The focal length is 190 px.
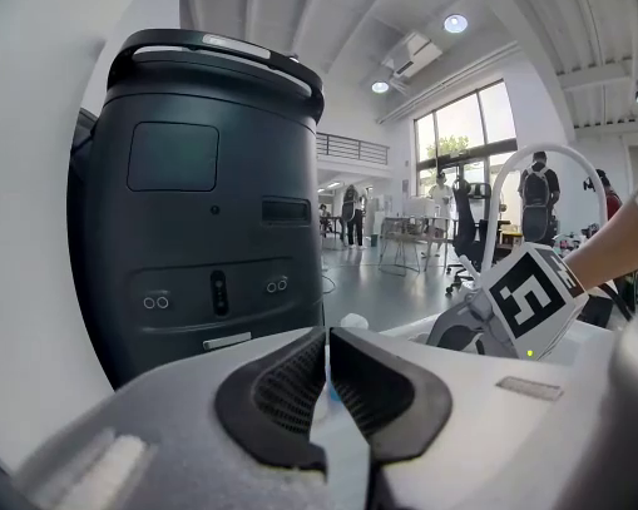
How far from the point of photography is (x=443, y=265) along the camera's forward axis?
2.597 metres

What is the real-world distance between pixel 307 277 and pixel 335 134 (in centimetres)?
573.8

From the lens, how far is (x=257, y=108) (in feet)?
1.024

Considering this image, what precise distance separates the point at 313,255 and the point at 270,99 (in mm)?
375

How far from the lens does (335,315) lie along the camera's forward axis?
1.501 m

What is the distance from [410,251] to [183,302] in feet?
11.084

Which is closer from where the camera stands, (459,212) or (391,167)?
(459,212)

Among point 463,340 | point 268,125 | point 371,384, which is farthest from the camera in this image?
point 268,125

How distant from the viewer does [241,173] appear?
0.323 meters

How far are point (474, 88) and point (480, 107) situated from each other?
1.599 feet

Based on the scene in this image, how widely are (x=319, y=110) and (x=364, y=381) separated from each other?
1.760 feet

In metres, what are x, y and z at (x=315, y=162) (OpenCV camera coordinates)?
(-0.011, -0.239, 0.453)

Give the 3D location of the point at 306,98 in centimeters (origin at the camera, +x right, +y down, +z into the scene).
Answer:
(-3.2, -36.4, 35.6)

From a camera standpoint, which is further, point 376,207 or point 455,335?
point 376,207

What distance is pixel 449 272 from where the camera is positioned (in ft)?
7.444

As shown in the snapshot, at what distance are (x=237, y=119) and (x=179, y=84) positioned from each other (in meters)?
0.134

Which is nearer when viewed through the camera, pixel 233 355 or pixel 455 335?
pixel 233 355

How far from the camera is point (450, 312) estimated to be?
8.07 inches

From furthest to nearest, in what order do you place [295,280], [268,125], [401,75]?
[401,75] > [295,280] > [268,125]

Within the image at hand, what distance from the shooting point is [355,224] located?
4.118 meters

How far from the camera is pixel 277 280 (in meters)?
0.408

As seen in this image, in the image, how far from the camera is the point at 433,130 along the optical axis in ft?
13.614

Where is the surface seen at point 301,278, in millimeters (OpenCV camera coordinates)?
(-42, 57, 451)
